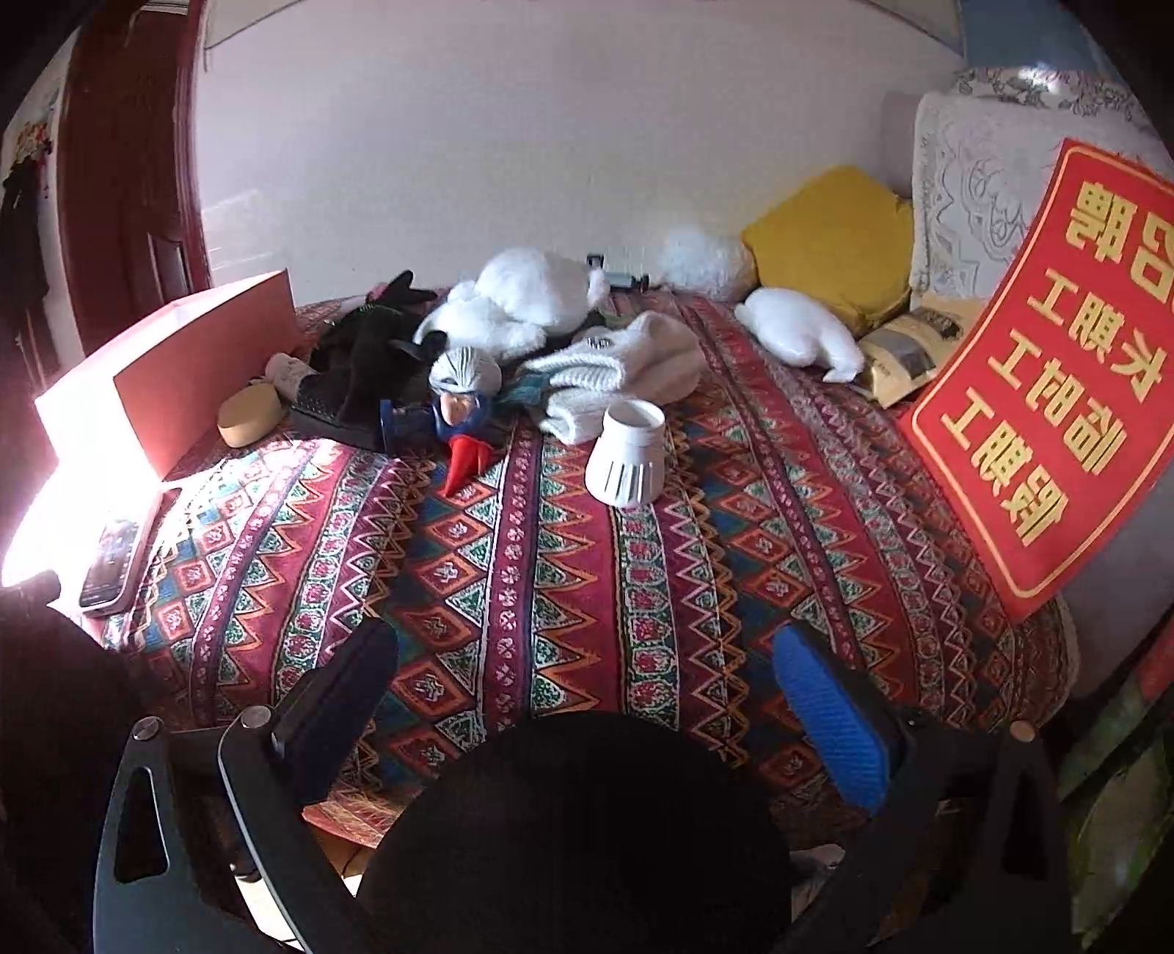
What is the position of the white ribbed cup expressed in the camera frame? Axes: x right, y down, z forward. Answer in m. 0.033, -0.022, 0.299
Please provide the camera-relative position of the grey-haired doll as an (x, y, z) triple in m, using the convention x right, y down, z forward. -0.093, -0.067, 0.349
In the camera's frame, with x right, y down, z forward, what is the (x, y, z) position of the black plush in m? -0.193, -0.132, 0.382
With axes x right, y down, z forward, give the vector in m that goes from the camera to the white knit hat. 0.037, -0.096, 0.359
